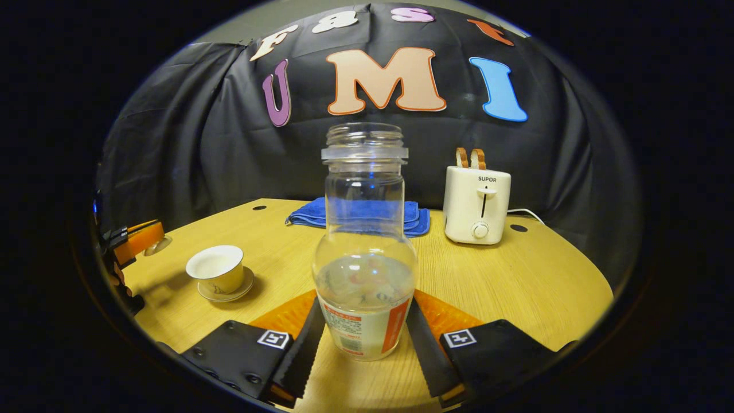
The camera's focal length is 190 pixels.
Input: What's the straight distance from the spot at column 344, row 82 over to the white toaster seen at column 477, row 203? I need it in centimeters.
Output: 55.9cm.
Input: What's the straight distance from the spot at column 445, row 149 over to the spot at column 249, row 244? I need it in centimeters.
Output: 57.9cm.
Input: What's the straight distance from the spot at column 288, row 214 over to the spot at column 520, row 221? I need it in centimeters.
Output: 75.4cm.
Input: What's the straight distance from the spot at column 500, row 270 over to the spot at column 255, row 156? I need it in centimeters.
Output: 91.1cm.
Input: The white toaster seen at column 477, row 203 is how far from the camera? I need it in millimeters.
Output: 290mm.
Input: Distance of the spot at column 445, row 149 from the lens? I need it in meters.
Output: 0.469m.
